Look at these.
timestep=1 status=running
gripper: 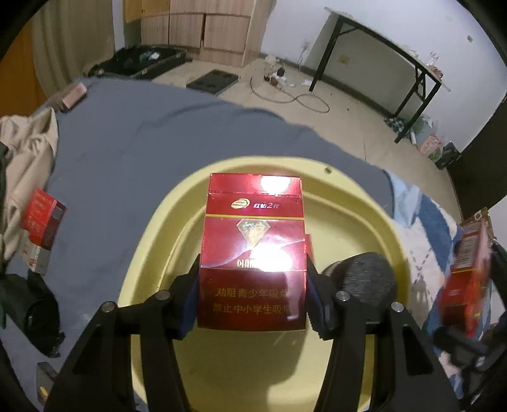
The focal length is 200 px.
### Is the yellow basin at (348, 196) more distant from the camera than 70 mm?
yep

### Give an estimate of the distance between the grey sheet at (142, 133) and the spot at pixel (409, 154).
1801 mm

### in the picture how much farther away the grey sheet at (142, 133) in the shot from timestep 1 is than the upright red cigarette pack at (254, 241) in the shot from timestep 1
98 mm

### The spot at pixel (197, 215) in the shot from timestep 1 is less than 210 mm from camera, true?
yep

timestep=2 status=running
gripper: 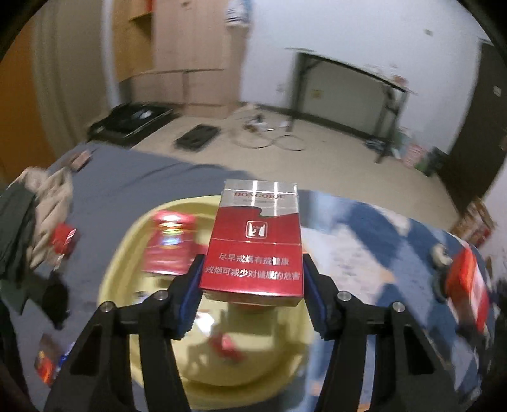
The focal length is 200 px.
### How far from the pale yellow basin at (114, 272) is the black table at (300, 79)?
1488 mm

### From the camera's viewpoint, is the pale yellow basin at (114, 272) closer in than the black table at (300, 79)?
yep

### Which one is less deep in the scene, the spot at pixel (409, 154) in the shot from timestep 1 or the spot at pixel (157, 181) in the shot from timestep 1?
the spot at pixel (157, 181) in the shot from timestep 1

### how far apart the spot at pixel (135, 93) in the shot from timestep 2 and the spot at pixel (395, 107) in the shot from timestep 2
2448 mm

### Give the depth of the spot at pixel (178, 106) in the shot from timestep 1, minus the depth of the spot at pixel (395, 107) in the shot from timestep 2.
-925 mm

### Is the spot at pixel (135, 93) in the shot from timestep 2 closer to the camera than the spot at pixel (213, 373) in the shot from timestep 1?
nope

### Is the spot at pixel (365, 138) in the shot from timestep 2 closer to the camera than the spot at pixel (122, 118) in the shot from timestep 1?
nope

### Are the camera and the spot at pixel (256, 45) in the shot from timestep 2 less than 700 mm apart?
nope

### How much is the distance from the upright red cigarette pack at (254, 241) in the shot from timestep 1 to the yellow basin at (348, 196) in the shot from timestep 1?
121 mm

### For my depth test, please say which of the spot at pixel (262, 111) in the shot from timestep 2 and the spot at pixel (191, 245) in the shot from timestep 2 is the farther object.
the spot at pixel (262, 111) in the shot from timestep 2

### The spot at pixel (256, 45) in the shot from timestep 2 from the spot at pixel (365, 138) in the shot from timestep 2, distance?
1379 mm

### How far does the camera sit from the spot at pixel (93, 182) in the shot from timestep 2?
318 mm

